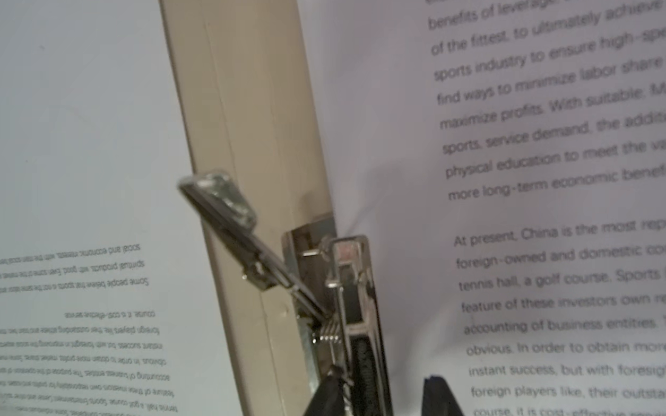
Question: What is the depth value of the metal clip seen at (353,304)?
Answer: approx. 0.094 metres

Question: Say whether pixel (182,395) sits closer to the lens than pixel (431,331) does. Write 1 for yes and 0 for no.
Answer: 0

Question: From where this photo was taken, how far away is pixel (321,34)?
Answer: approx. 0.110 metres

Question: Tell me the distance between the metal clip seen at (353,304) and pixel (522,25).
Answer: approx. 0.083 metres

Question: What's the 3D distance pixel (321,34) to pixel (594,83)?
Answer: approx. 0.079 metres

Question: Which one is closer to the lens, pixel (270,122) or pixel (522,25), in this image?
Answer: pixel (522,25)

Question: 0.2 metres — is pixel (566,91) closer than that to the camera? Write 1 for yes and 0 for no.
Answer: 1

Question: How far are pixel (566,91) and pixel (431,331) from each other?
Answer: approx. 0.078 metres

